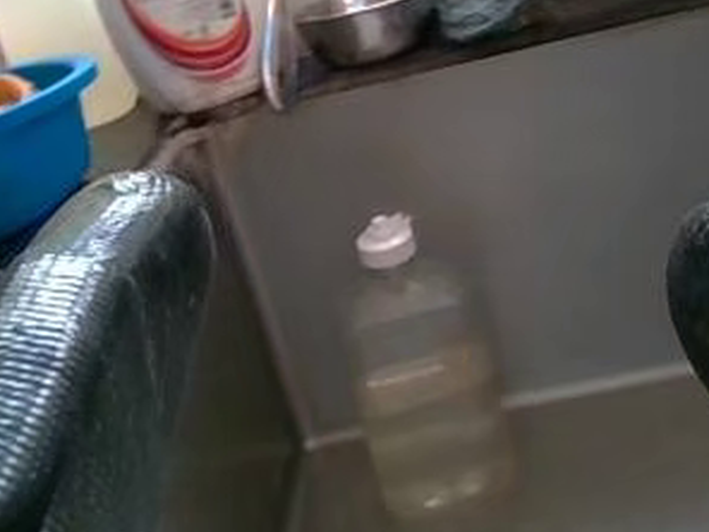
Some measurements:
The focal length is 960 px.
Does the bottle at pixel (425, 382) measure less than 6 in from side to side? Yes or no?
Yes
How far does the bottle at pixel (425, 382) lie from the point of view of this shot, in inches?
19.9 in
